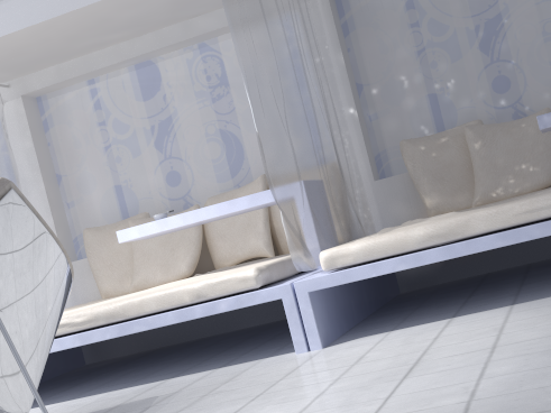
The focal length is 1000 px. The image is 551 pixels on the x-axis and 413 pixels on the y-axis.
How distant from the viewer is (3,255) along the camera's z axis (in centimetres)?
214

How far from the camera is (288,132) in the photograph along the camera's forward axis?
4733 mm

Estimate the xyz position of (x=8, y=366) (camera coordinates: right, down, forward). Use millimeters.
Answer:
(-618, 369, 2265)

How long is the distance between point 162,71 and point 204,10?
596 millimetres

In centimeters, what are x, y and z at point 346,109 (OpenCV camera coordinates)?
(43, -59, 615)

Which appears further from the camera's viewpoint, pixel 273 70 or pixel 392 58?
pixel 392 58

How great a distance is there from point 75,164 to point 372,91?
2119mm

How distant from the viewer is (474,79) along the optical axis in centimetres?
613

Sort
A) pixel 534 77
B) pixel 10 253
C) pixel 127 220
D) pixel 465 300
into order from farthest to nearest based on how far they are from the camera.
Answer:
pixel 127 220
pixel 534 77
pixel 465 300
pixel 10 253

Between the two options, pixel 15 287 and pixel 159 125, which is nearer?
pixel 15 287

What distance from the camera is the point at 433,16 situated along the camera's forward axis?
618 centimetres

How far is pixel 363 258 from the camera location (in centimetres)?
410

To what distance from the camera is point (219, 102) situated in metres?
6.59

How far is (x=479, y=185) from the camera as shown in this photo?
18.7 ft

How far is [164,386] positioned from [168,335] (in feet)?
7.68

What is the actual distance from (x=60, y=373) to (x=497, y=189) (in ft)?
9.75

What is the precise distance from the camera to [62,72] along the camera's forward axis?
669cm

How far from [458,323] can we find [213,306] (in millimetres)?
1063

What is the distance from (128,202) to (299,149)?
2.21 meters

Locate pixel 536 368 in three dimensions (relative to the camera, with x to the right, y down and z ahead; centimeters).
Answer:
(67, 41, 253)

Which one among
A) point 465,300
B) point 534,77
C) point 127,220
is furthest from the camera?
point 127,220

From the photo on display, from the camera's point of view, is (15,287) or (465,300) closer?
(15,287)

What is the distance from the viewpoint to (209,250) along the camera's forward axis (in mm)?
6332
